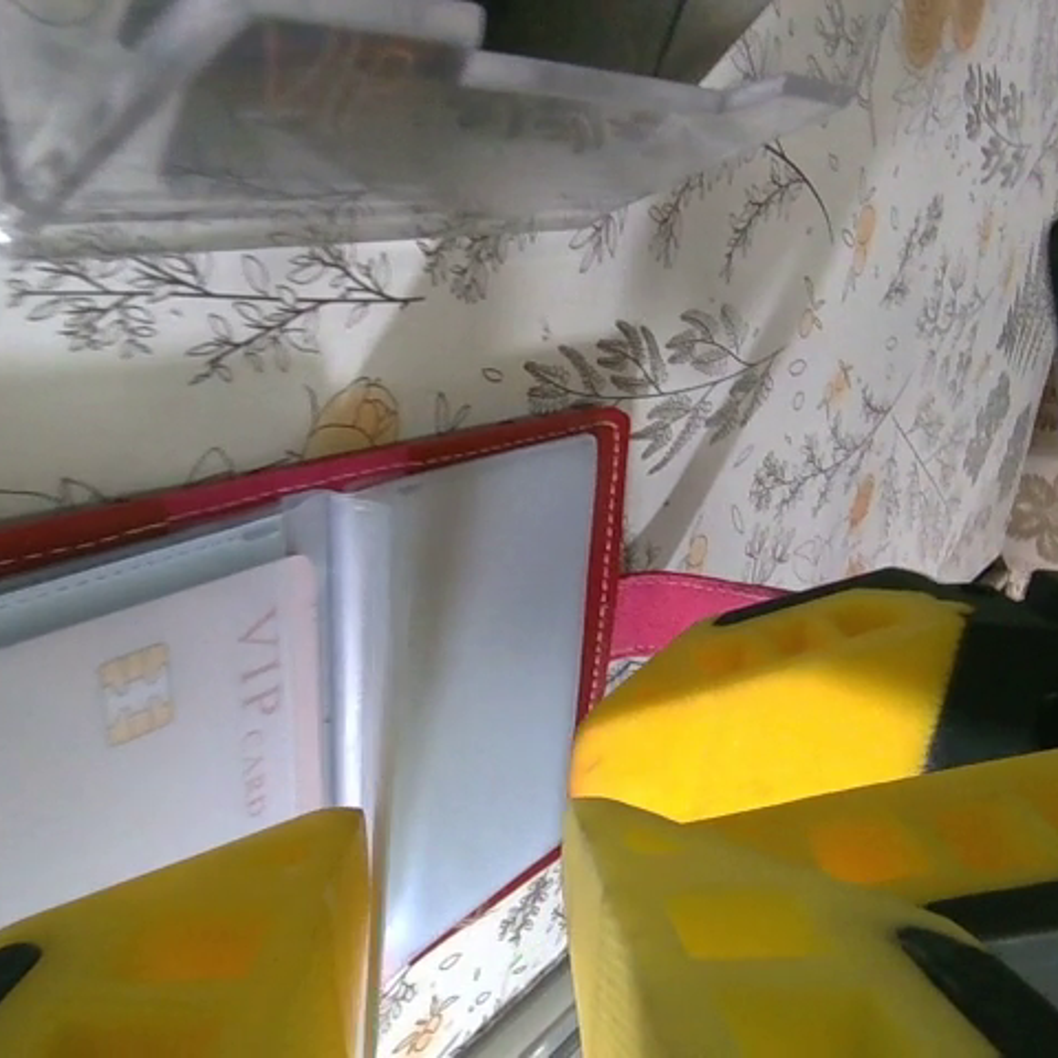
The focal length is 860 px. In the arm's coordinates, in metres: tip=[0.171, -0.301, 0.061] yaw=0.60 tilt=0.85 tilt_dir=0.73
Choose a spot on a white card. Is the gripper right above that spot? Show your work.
White card: pixel (69, 748)
Going straight down, the gripper lands at: (256, 719)
Error right in the picture ≈ -0.025 m
Error up in the picture ≈ 0.009 m (measured in the arm's xy plane; from this camera angle, the point appears below the landing spot)
Picture right, in the arm's axes = (cos(yaw), sin(yaw)) = (cos(0.60), sin(0.60)) = (0.825, 0.565)
Picture up, in the arm's axes = (-sin(yaw), cos(yaw)) = (-0.565, 0.825)
Move = error right × picture right + error up × picture up = -0.025 × (0.825, 0.565) + 0.009 × (-0.565, 0.825) = (-0.026, -0.007) m
Target = tip + move = (0.171, -0.301) + (-0.026, -0.007) = (0.145, -0.308) m
Length of the move = √((-0.026)² + (-0.007)²) = 0.027 m
Lined up (within 0.02 m)? 0.027 ≥ 0.02, so no
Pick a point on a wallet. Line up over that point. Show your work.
Wallet: pixel (479, 640)
Going straight down, the gripper lands at: (256, 719)
Error right in the picture ≈ 0.047 m
Error up in the picture ≈ -0.006 m (measured in the arm's xy plane; from this camera angle, the point appears above the landing spot)
Picture right, in the arm's axes = (cos(yaw), sin(yaw)) = (cos(0.60), sin(0.60)) = (0.825, 0.565)
Picture up, in the arm's axes = (-sin(yaw), cos(yaw)) = (-0.565, 0.825)
Move = error right × picture right + error up × picture up = 0.047 × (0.825, 0.565) + (-0.006) × (-0.565, 0.825) = (0.042, 0.022) m
Target = tip + move = (0.171, -0.301) + (0.042, 0.022) = (0.213, -0.279) m
Length of the move = √(0.042² + 0.022²) = 0.047 m
Lined up to begin with (within 0.02 m)? 0.047 ≥ 0.02, so no
